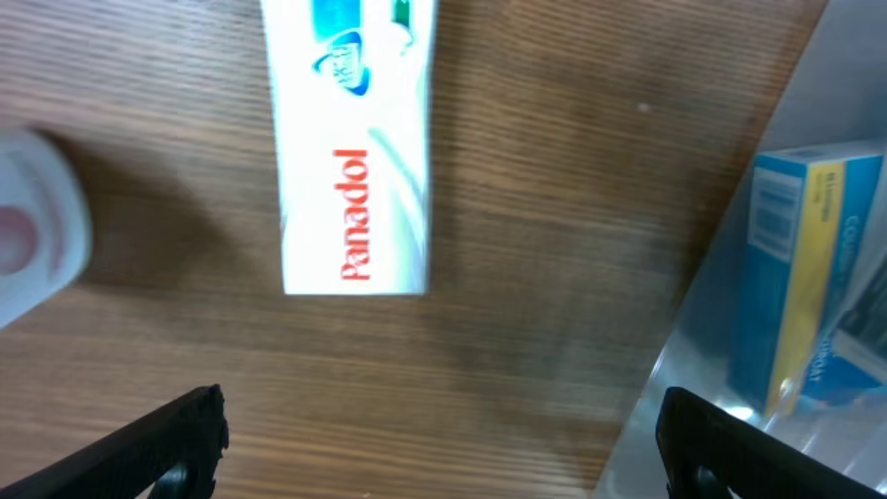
Q: In the wrist cam view, is the bottle at <45, 214> up or down from where the gripper points, and by how much, in cm?
A: up by 1.6 centimetres
Q: Left or right of the claw is the bottle at <45, 214>?
A: left
Q: what depth is the bottle at <45, 214> at
Give it in cm.
A: 15.3 centimetres
